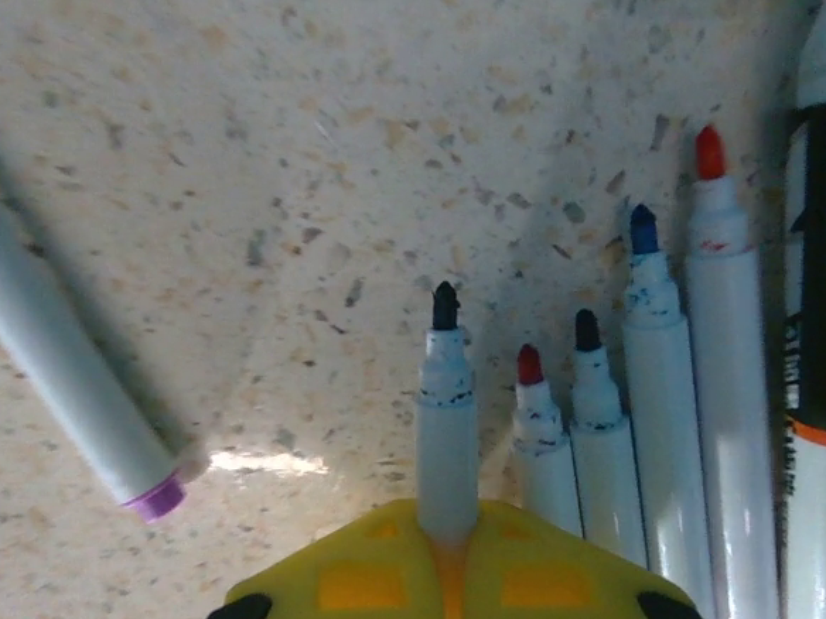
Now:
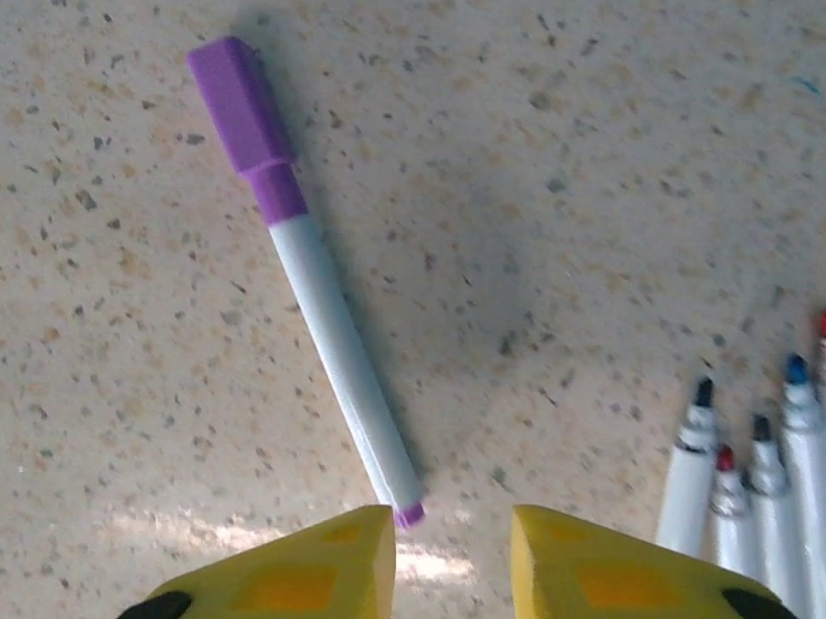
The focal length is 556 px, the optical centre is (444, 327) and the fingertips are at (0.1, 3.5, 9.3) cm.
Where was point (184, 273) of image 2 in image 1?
out of view
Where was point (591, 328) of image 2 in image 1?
[375, 213]
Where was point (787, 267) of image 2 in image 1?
[671, 79]
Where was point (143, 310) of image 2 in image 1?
out of view
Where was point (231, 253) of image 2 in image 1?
out of view
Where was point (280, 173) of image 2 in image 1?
out of view
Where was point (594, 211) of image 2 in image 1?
[344, 20]
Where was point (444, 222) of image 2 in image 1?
[122, 68]
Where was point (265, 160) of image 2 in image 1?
out of view
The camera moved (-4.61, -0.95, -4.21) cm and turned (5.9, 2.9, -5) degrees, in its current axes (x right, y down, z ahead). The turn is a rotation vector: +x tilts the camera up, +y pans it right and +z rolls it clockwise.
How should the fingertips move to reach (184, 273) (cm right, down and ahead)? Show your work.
In image 1: out of view, so can't triangulate
Depth by eye ≈ 12.3 cm
Right of the camera = (x - centre x) · depth / focal length = (184 - 444) · 12.3 / 556 = -5.8 cm
Down from the camera = (y - centre y) · depth / focal length = (273 - 327) · 12.3 / 556 = -1.2 cm
From the fingertips = (right, down, depth) - fingertips = (-5.8, -1.2, 12.3) - (0.1, 3.5, 9.3) = (-5.9, -4.7, 3.0) cm
Between the fingers? no
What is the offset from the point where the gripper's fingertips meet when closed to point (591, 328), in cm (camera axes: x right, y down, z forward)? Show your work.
In image 1: (375, 213)
Lens distortion: small
Corrected for the turn = (375, 213) rotated by (-5.9, -2.9, 5) degrees = (355, 264)
Disparity in x = 355 - 591 = -236 px
Pixels from centre = 355 - 444 = -89 px
Depth = (focal length · move right - pixels from centre · move ahead) / disparity = (556 · (-4.61) - (-89) · (-4.21)) / (-236) = (-2563.16 - 374.69) / (-236) = -2937.85 / (-236) = 12.4 cm
Right of the camera = (x - centre x) · depth / focal length = (591 - 444) · 12.4 / 556 = 3.3 cm
Down from the camera = (y - centre y) · depth / focal length = (328 - 327) · 12.4 / 556 = 0.0 cm
From the fingertips = (right, down, depth) - fingertips = (3.3, 0.0, 12.4) - (0.1, 3.5, 9.3) = (3.2, -3.5, 3.1) cm
Between the fingers? no
